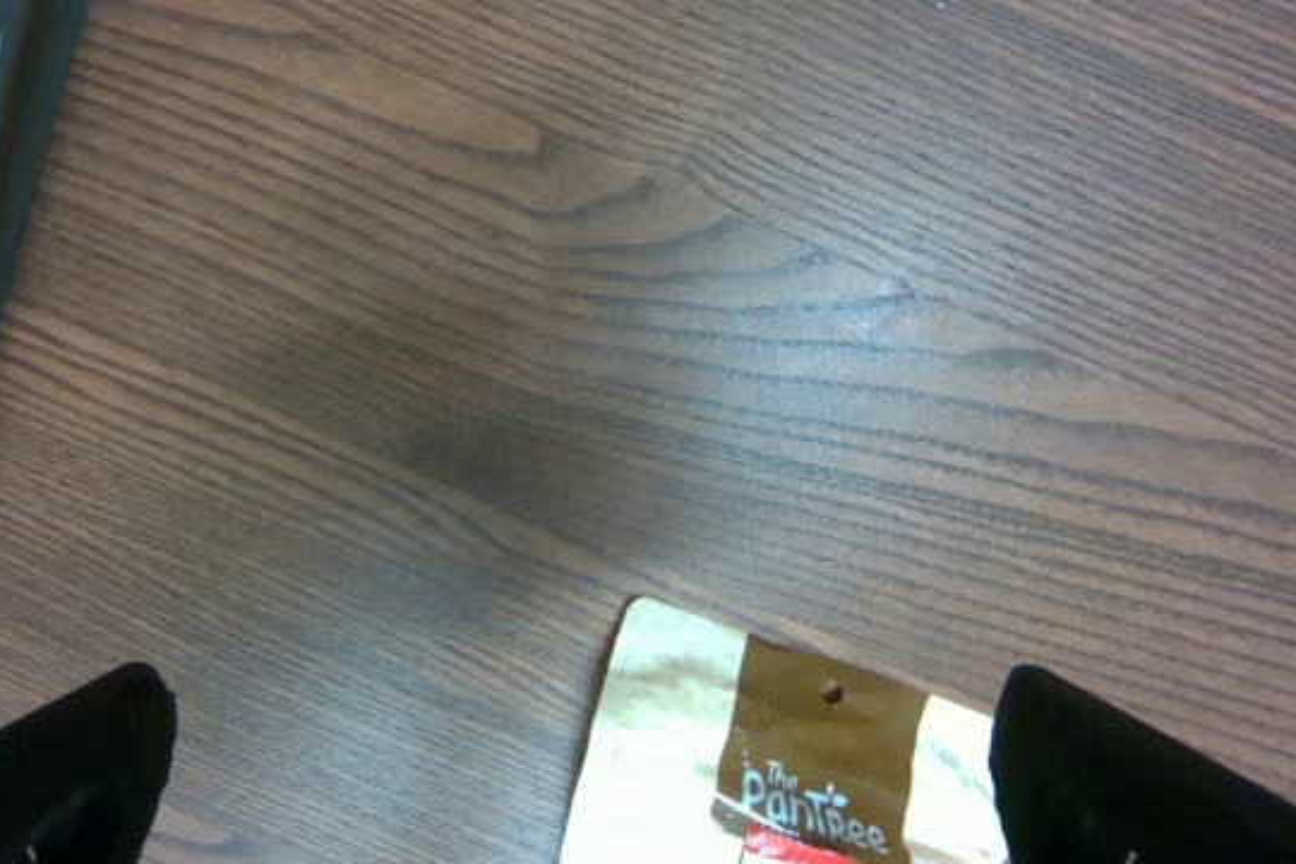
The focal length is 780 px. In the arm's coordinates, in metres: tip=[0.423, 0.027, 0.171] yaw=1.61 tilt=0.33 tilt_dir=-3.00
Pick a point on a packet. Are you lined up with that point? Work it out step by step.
Packet: pixel (774, 757)
Going straight down, the gripper lands at: (587, 470)
Gap right in the picture ≈ 0.065 m
Gap up in the picture ≈ -0.095 m
Picture right, in the arm's axes = (cos(yaw), sin(yaw)) = (cos(1.61), sin(1.61)) = (-0.039, 0.999)
Picture up, in the arm's axes = (-sin(yaw), cos(yaw)) = (-0.999, -0.039)
Move = gap right × picture right + gap up × picture up = 0.065 × (-0.039, 0.999) + (-0.095) × (-0.999, -0.039) = (0.092, 0.069) m
Target = tip + move = (0.423, 0.027) + (0.092, 0.069) = (0.515, 0.096) m
Distance to move = √(0.092² + 0.069²) = 0.115 m
Lined up (within 0.02 m)? 0.115 ≥ 0.02, so no
